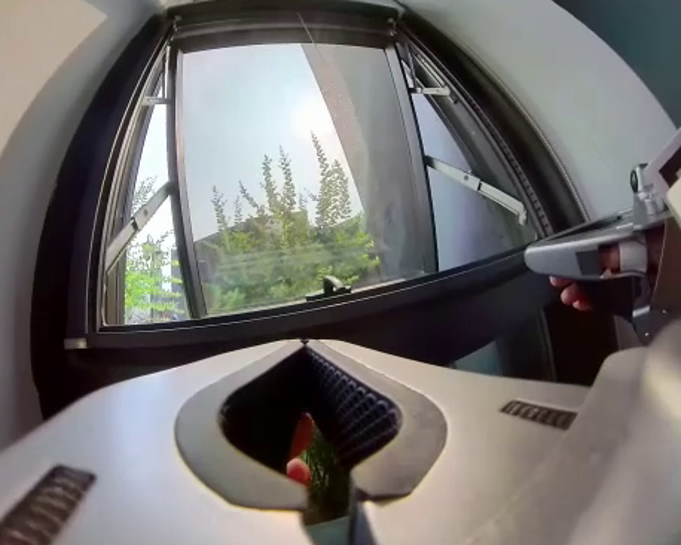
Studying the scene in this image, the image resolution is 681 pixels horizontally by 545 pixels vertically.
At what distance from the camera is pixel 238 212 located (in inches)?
19.17

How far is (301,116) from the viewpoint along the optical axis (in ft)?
1.604

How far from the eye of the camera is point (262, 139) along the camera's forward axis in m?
0.469

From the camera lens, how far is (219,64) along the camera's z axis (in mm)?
380

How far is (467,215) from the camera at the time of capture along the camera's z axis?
0.554 meters

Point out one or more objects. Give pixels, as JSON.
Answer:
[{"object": "black-railed window screen", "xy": [281, 26]}]

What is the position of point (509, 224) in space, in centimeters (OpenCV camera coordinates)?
(37.1, -9.1, 43.3)

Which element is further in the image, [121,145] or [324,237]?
[324,237]

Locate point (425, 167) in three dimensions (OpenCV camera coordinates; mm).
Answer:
(252, -290, 583)

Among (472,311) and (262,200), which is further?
(262,200)

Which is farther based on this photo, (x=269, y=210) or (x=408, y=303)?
(x=269, y=210)

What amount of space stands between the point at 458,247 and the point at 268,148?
584 millimetres

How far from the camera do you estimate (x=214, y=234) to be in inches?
18.80

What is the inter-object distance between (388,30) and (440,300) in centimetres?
79.7

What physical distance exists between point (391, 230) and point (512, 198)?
331 millimetres

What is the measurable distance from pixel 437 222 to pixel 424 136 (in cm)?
25.4

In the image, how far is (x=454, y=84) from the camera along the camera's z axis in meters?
0.382

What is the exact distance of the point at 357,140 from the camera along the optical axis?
0.559 metres
